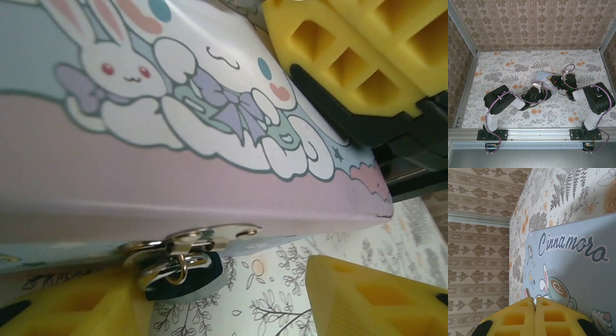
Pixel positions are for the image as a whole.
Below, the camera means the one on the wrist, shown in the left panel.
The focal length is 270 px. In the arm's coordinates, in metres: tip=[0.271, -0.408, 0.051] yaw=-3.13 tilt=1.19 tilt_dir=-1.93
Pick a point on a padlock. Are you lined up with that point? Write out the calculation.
Padlock: at (198, 283)
Where the gripper would land if it went straight down: (231, 268)
Gap right in the picture: about -0.016 m
Gap up in the picture: about -0.007 m
Picture right, in the arm's axes = (cos(yaw), sin(yaw)) = (cos(-3.13), sin(-3.13)) = (-1.000, -0.012)
Picture up, in the arm's axes = (-sin(yaw), cos(yaw)) = (0.012, -1.000)
Move = gap right * picture right + gap up * picture up = -0.016 * (-1.000, -0.012) + (-0.007) * (0.012, -1.000) = (0.016, 0.007) m
Goal = tip + move = (0.271, -0.408) + (0.016, 0.007) = (0.287, -0.401) m
Length of the move = sqrt(0.016^2 + 0.007^2) = 0.017 m
Lined up (within 0.02 m)? 0.017 < 0.02, so yes
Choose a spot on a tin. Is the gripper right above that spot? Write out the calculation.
Tin: at (140, 175)
Where the gripper would land if it went straight down: (231, 268)
Gap right in the picture: about -0.052 m
Gap up in the picture: about -0.002 m
Picture right, in the arm's axes = (cos(yaw), sin(yaw)) = (cos(-3.13), sin(-3.13)) = (-1.000, -0.012)
Picture up, in the arm's axes = (-sin(yaw), cos(yaw)) = (0.012, -1.000)
Move = gap right * picture right + gap up * picture up = -0.052 * (-1.000, -0.012) + (-0.002) * (0.012, -1.000) = (0.052, 0.003) m
Goal = tip + move = (0.271, -0.408) + (0.052, 0.003) = (0.323, -0.405) m
Length of the move = sqrt(0.052^2 + 0.003^2) = 0.052 m
Lined up (within 0.02 m)? 0.052 >= 0.02, so no
